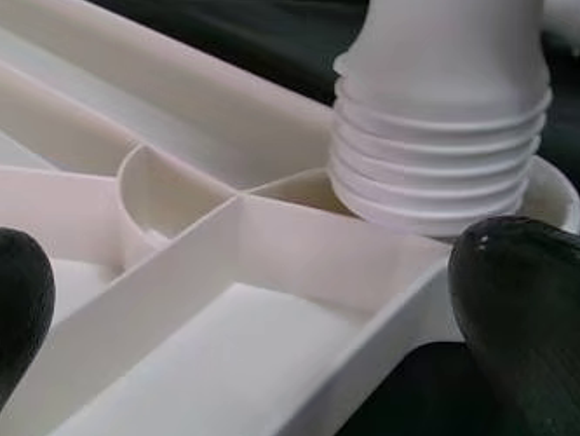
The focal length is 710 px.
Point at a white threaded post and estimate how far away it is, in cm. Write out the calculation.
Position in the image: (450, 79)
Endpoints: (339, 82), (548, 89)
Size in the image = √((548 - 339)² + (89 - 82)²) = 209 px
Real size ≈ 4.8 cm
Distance from the camera = focal length × real size / size in the image = 710 × 4.8 / 209 = 16.3 cm
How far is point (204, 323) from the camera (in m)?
0.184
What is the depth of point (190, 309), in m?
0.184
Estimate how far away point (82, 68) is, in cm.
28.8
